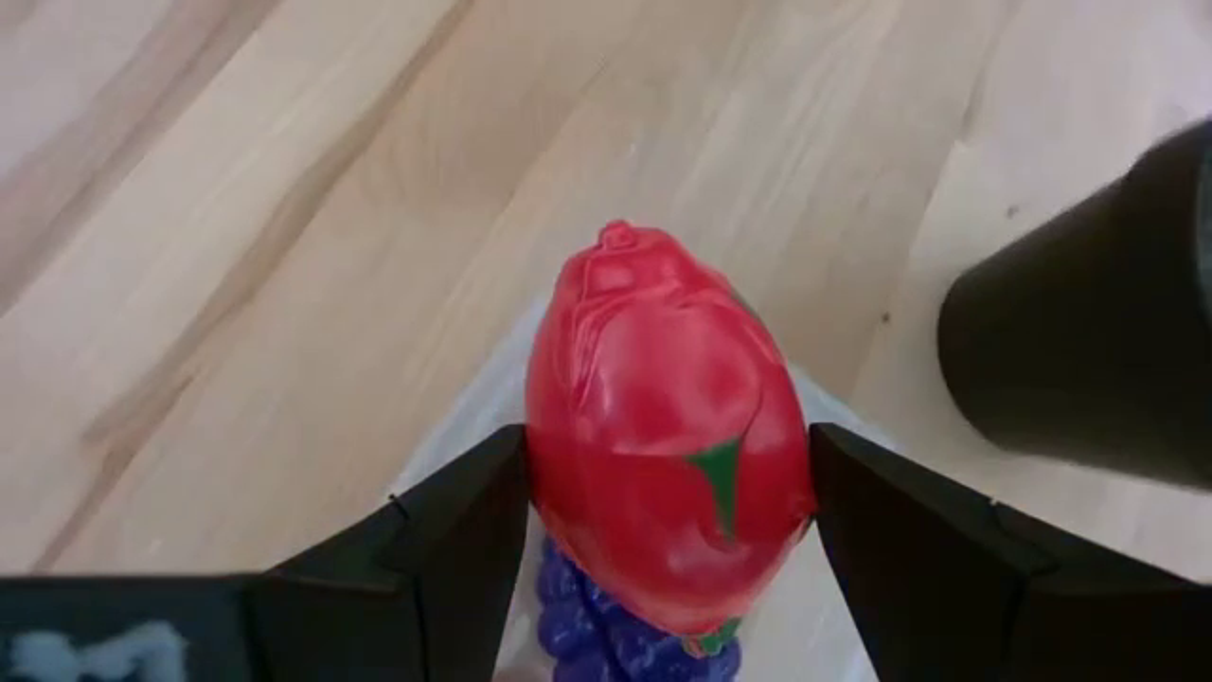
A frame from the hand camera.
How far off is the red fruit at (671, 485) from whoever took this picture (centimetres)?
8.4
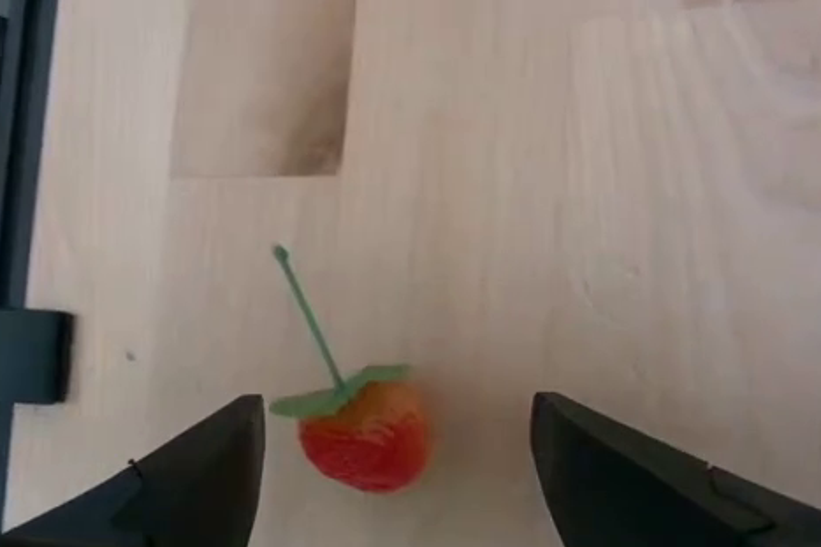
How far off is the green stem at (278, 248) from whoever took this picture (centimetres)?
13.5
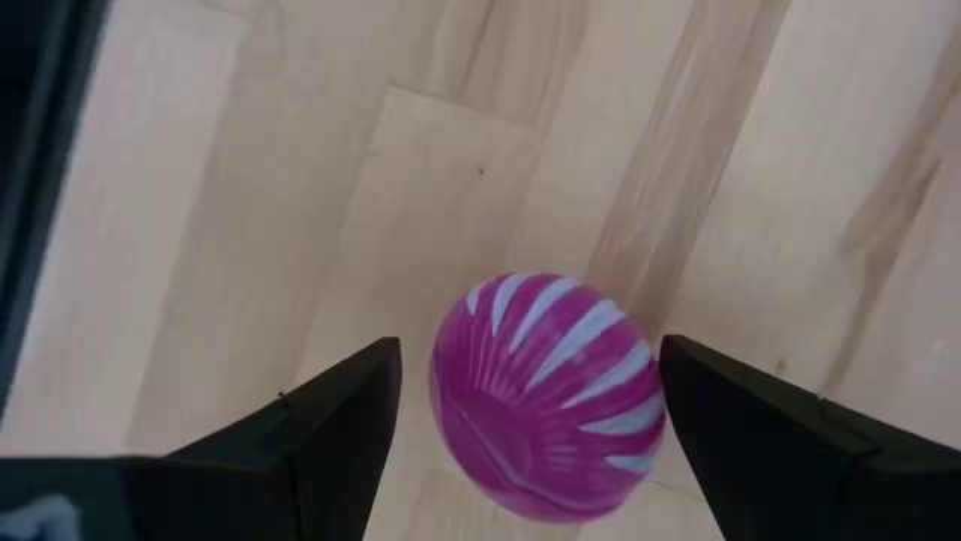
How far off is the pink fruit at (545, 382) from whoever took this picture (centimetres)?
9.5
